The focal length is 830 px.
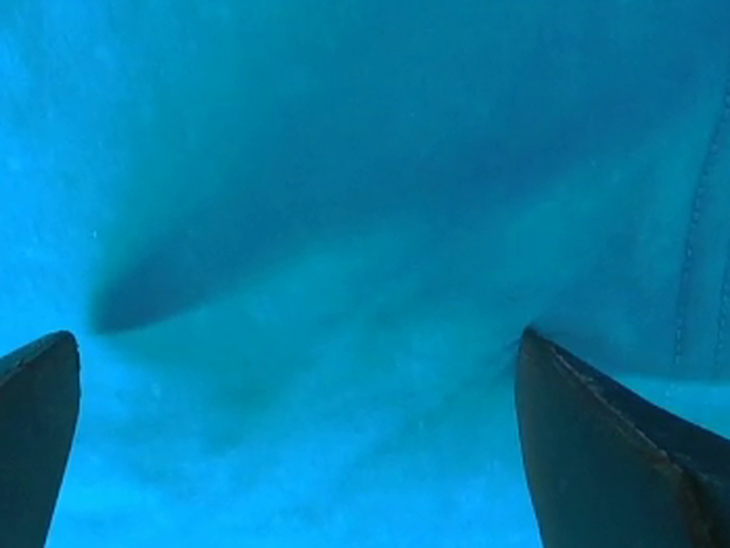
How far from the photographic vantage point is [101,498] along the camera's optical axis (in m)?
0.180

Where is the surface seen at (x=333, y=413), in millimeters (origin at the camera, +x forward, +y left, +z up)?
(162, 6, -27)

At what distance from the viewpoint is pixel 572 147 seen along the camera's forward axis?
13.0 cm

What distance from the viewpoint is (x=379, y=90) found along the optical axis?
0.129 meters

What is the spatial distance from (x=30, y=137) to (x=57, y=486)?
0.059m

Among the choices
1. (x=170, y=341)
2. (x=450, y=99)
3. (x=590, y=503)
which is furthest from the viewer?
(x=170, y=341)

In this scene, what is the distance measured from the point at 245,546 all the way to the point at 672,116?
12.6cm

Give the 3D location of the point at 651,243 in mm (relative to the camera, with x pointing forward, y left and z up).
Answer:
(138, -47, 5)

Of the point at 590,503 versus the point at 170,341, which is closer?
the point at 590,503

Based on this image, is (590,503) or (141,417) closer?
(590,503)

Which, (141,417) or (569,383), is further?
(141,417)

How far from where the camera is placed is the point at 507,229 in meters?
0.139

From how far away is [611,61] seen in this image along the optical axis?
123mm

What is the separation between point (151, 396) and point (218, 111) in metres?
0.063

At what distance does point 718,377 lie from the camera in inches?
5.89

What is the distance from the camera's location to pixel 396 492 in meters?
0.172

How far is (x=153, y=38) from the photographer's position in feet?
0.416

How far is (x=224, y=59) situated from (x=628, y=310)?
0.264ft

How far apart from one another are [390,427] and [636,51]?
8.3cm

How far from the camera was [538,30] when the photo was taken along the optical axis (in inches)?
4.80

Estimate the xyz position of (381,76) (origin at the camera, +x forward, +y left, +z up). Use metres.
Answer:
(0.127, -0.002, 0.031)

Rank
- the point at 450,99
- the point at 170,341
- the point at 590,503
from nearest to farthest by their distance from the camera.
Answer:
the point at 590,503, the point at 450,99, the point at 170,341
